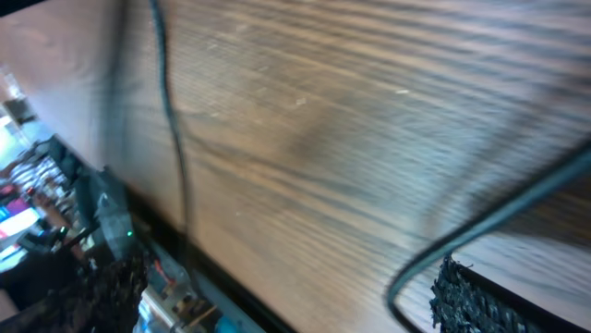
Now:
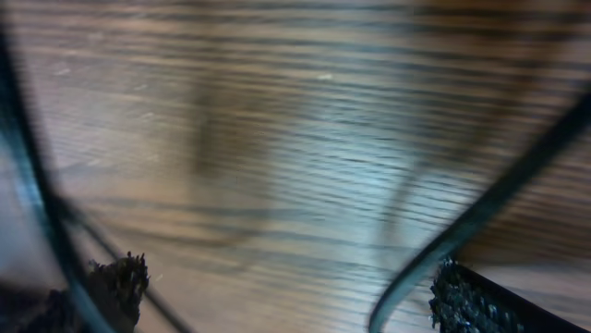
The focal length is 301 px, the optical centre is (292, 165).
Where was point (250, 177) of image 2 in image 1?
[328, 153]
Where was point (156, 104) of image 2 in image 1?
[272, 83]
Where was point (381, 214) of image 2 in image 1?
[425, 209]
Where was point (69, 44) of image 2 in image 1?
[223, 29]
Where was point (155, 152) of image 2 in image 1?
[262, 118]
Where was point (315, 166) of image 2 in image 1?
[380, 158]
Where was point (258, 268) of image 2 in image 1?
[316, 227]
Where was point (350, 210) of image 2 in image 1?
[400, 200]
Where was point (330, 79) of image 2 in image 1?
[406, 94]
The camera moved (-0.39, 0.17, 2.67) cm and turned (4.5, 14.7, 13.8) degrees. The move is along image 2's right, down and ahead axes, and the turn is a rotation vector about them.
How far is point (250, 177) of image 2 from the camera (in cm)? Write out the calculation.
In image 1: (328, 153)
Lens distortion: small
Corrected for the turn = (328, 153) rotated by (-4.5, -14.7, -13.8) degrees = (250, 178)
Disparity in y = 178 - 177 = 1 px, too small to triangulate
Depth by eye ≈ 10.2 cm
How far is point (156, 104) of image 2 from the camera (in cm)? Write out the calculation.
In image 1: (272, 83)
Lens distortion: small
Corrected for the turn = (272, 83) rotated by (-4.5, -14.7, -13.8) degrees = (176, 121)
Disparity in x = 176 - 156 = 20 px
Pixels from centre = 176 - 292 = -116 px
Depth = (focal length * move right - pixels from centre * move ahead) / disparity = (301 * (-0.39) - (-116) * 2.67) / 20 = (-117.39 - (-309.72)) / 20 = 192.33 / 20 = 9.6 cm
